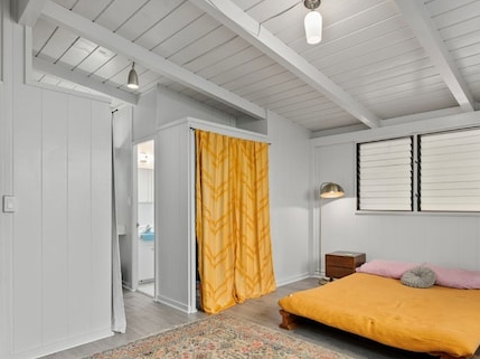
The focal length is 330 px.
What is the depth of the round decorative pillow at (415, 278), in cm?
369.0
